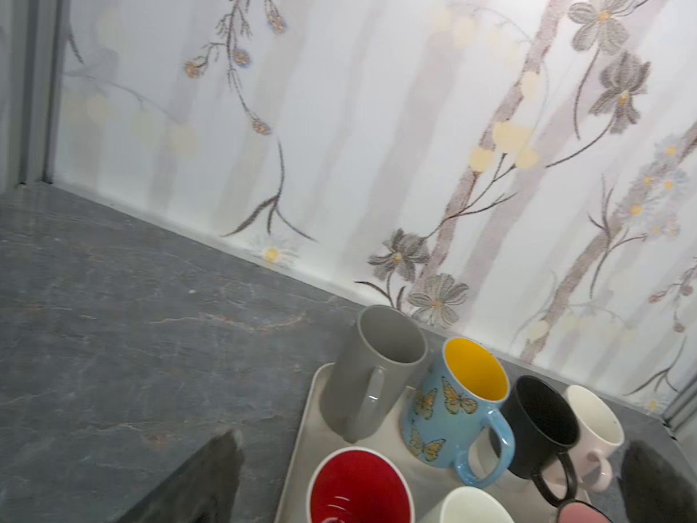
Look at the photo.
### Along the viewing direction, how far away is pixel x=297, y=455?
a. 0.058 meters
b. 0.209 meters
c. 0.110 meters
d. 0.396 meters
d

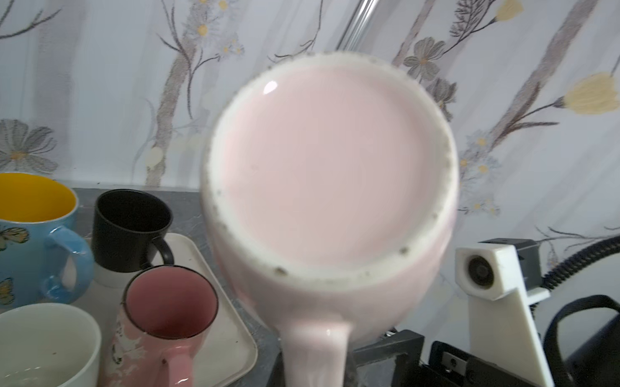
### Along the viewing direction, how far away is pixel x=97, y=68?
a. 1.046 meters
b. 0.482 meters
b

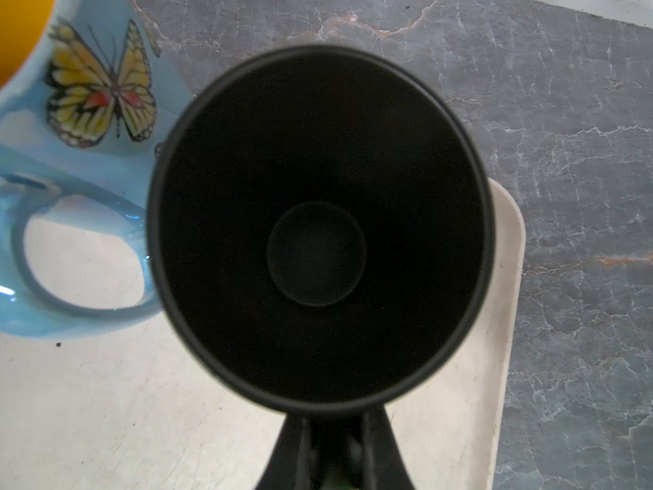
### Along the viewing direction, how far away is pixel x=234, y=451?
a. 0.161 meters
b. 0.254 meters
a

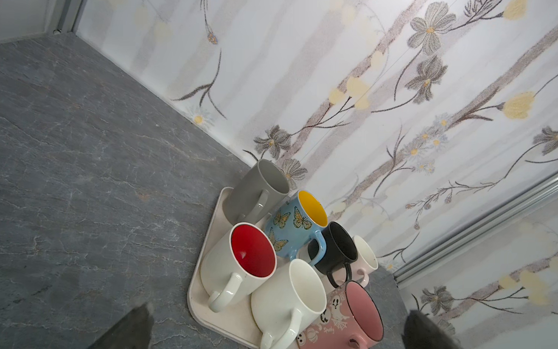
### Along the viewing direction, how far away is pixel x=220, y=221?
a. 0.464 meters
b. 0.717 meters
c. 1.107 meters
a

